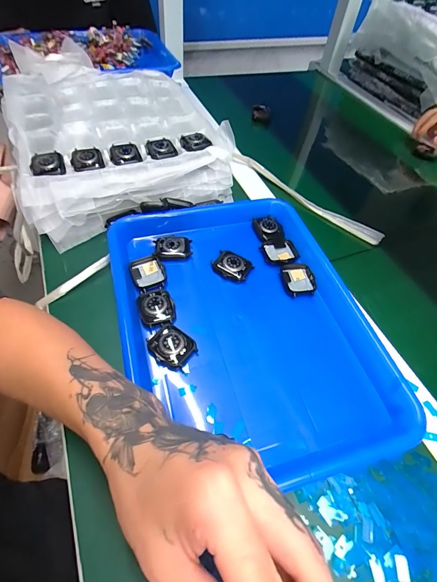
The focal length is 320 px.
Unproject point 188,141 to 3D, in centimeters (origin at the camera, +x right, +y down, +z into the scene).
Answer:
(-4.1, -20.6, 43.3)

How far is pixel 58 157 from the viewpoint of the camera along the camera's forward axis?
1.335ft

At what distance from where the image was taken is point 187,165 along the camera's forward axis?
0.423m

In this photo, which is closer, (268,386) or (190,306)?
(268,386)

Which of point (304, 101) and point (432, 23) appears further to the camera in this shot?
point (304, 101)

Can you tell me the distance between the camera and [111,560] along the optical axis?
23.1 centimetres

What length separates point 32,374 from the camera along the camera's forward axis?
23.5 cm

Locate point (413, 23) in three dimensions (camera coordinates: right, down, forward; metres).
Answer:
(0.390, -0.536, 0.633)

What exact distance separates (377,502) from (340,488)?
3.1cm

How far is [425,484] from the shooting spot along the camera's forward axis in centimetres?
27.3

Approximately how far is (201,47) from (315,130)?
556mm

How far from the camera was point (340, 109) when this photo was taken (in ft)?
2.657

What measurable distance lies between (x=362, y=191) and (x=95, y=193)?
1.078 metres

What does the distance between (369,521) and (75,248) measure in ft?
1.353

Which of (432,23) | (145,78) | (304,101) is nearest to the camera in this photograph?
(145,78)

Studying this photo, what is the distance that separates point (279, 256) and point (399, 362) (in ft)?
0.589

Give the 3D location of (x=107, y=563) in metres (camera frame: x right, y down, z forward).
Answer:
(-0.081, 0.198, 0.230)

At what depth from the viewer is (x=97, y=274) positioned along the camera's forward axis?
376mm

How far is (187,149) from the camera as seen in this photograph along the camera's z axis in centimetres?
43.6

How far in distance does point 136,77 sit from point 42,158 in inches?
9.82

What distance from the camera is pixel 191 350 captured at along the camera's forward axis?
320mm

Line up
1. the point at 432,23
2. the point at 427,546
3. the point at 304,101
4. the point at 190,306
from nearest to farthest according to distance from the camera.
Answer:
the point at 427,546 → the point at 190,306 → the point at 432,23 → the point at 304,101

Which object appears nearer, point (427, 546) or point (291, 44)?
point (427, 546)
